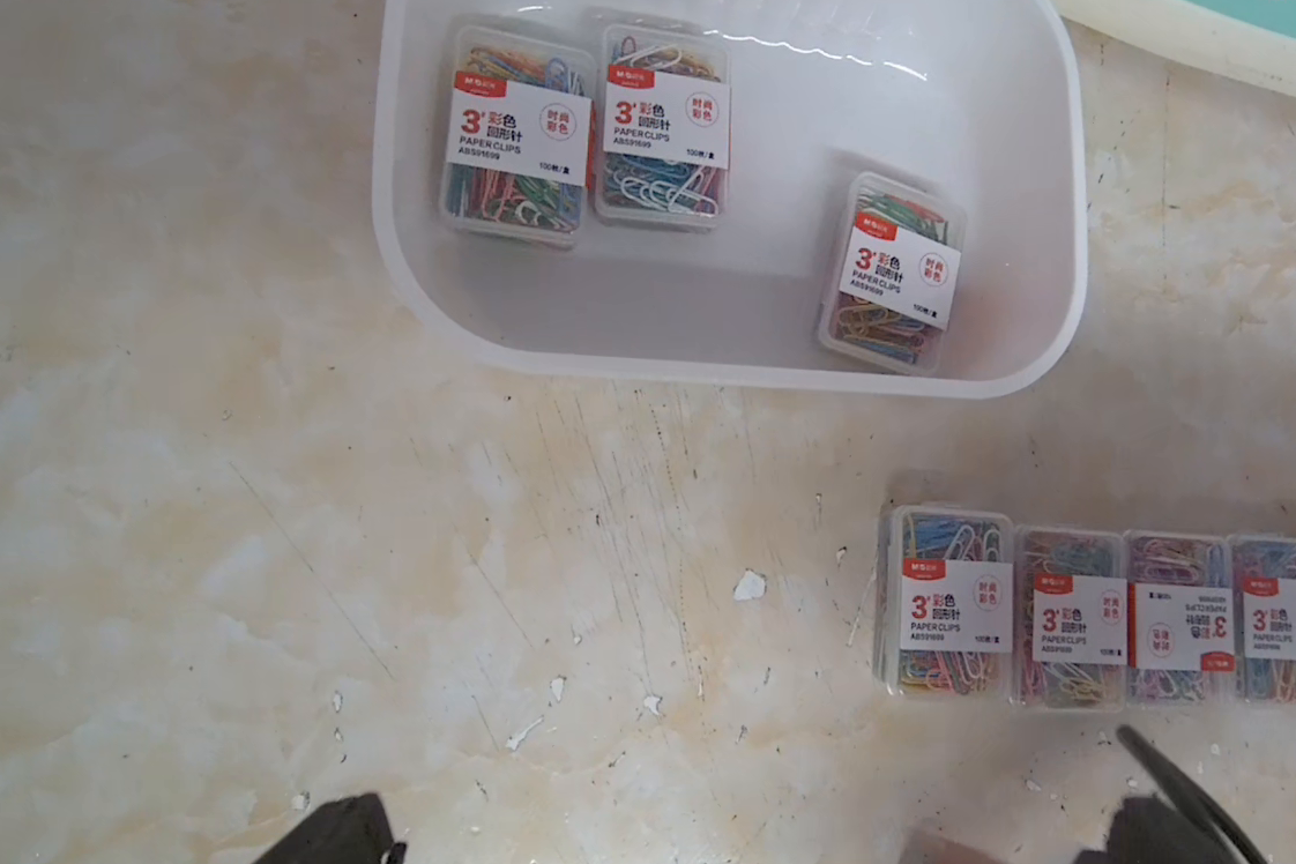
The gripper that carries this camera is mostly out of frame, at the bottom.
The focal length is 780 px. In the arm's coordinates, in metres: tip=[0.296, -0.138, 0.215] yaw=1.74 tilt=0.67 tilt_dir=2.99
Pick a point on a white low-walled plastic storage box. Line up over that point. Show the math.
White low-walled plastic storage box: at (903, 65)
Going straight down, the gripper lands at: (598, 648)
Gap right in the picture ~ 0.124 m
Gap up in the picture ~ 0.229 m
Picture right, in the arm's axes = (cos(yaw), sin(yaw)) = (cos(1.74), sin(1.74)) = (-0.168, 0.986)
Picture up, in the arm's axes = (-sin(yaw), cos(yaw)) = (-0.986, -0.168)
Move = gap right * picture right + gap up * picture up = 0.124 * (-0.168, 0.986) + 0.229 * (-0.986, -0.168) = (-0.247, 0.084) m
New position = tip + move = (0.296, -0.138) + (-0.247, 0.084) = (0.049, -0.054) m
Distance to move = sqrt((-0.247)**2 + 0.084**2) = 0.261 m
Lined up to begin with (within 0.02 m)? 0.261 >= 0.02, so no
